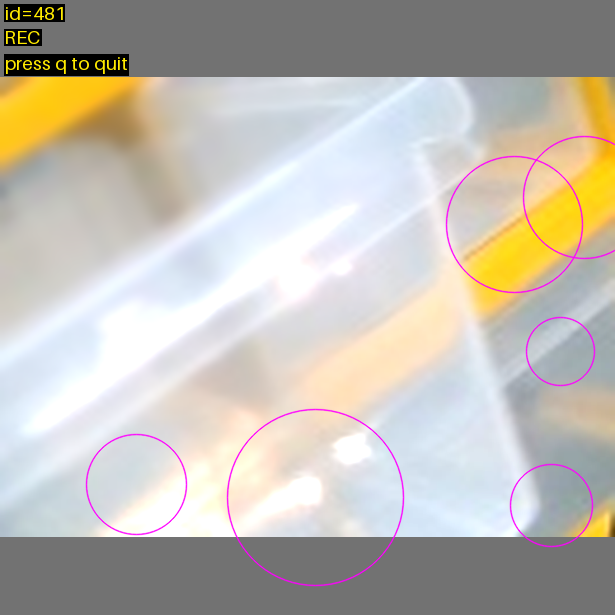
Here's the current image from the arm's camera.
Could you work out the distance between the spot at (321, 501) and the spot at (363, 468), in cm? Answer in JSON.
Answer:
{"value_cm": 0.9}
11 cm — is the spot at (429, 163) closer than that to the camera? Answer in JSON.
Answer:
{"value": false}
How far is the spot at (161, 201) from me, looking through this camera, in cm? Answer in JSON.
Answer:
{"value_cm": 22.5}
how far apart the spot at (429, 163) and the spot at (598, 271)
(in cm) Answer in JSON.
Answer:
{"value_cm": 15.7}
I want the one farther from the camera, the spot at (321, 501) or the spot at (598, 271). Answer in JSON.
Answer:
{"value": "spot at (598, 271)"}
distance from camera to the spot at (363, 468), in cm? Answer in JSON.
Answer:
{"value_cm": 16.9}
